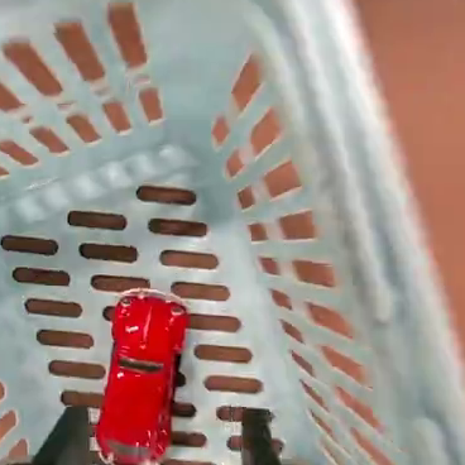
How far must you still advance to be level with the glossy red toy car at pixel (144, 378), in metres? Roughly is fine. 0.12
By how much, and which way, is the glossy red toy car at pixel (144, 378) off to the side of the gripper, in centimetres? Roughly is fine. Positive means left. 2
